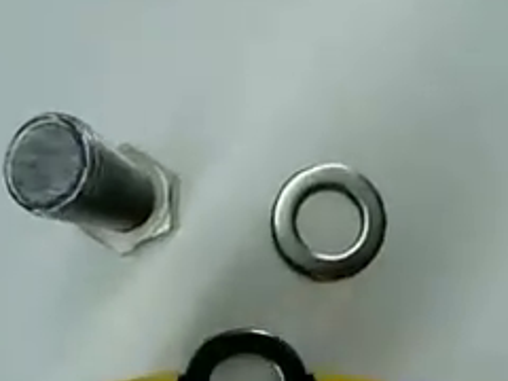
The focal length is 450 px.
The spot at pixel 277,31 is 0.0 centimetres above the table.
